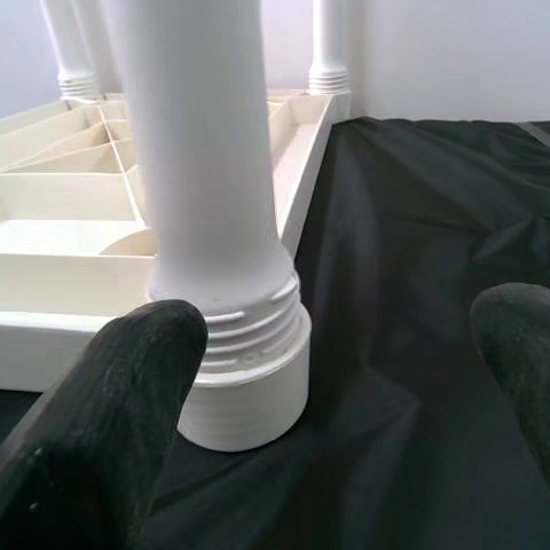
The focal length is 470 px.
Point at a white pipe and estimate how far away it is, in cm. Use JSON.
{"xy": [76, 77], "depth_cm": 58.5}
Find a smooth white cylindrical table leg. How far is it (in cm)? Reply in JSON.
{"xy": [328, 73], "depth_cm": 55.9}
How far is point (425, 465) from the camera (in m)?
0.168
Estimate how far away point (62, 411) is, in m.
0.059
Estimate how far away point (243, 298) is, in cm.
14.6
